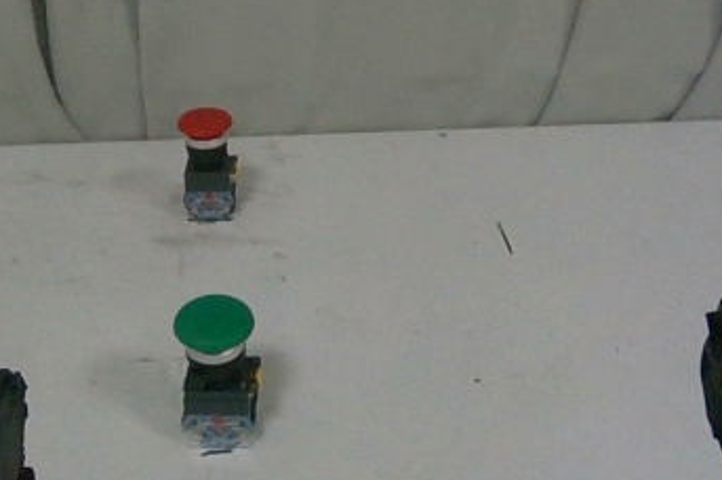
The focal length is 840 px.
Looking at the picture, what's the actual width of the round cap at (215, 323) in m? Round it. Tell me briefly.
0.04 metres wide.
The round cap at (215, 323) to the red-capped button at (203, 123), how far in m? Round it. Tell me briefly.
0.22 metres
